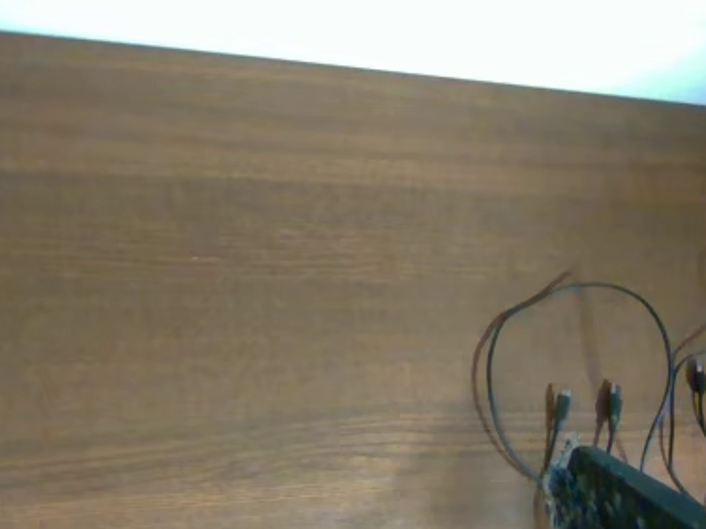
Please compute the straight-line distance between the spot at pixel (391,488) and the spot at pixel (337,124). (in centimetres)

36.7 centimetres

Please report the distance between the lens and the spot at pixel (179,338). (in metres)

0.514 metres

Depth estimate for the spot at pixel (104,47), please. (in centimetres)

58.3 centimetres

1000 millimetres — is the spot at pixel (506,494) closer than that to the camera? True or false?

true

